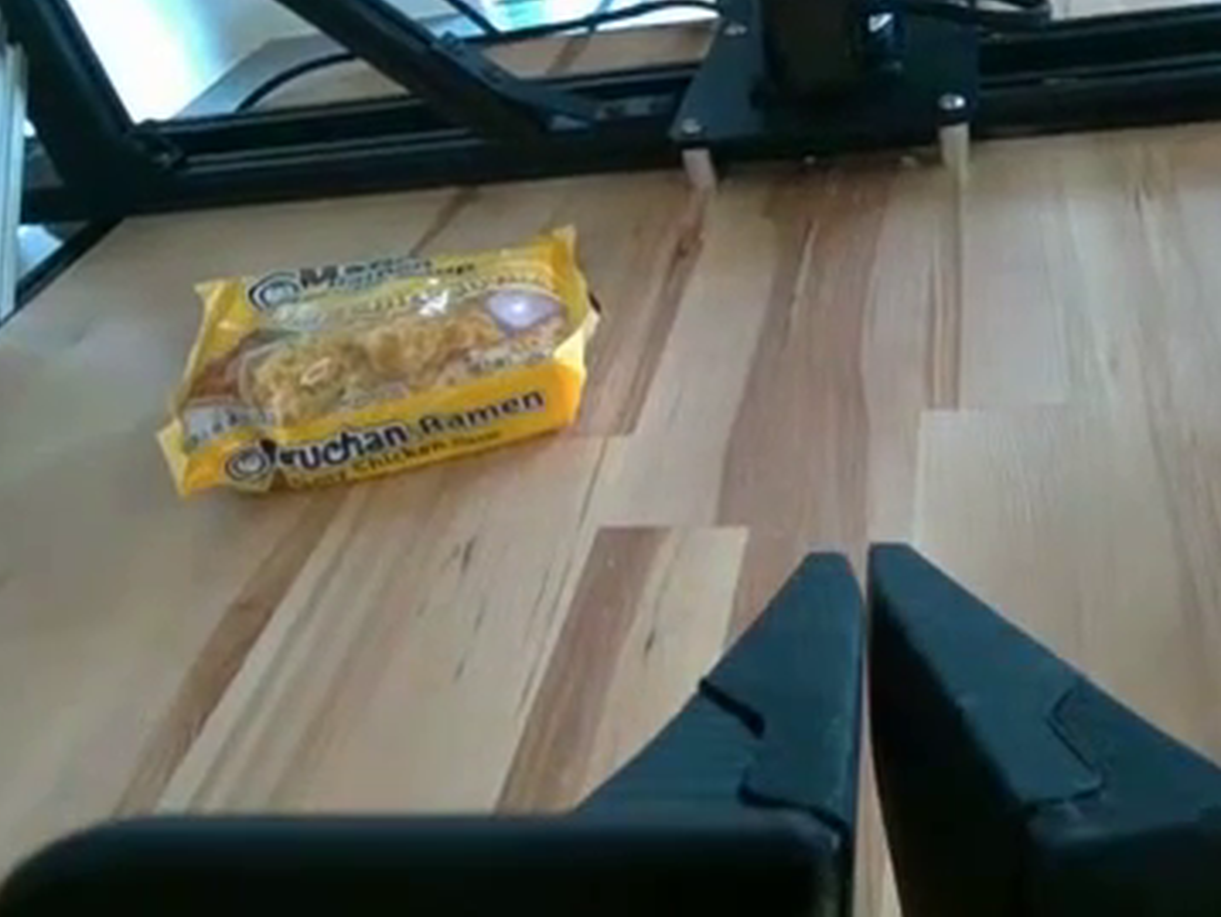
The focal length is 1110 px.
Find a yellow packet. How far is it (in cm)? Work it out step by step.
Location: (383, 366)
Opposite edges: (175, 396), (587, 335)
Apparent size = √((587 - 175)² + (396 - 335)²) = 416 px
Physical size ≈ 13.2 cm
Distance from the camera = focal length · physical size / apparent size = 1110 · 13.2 / 416 = 35.2 cm
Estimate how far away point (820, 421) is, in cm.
33.5
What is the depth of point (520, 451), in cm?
34.9
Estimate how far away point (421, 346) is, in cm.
34.8
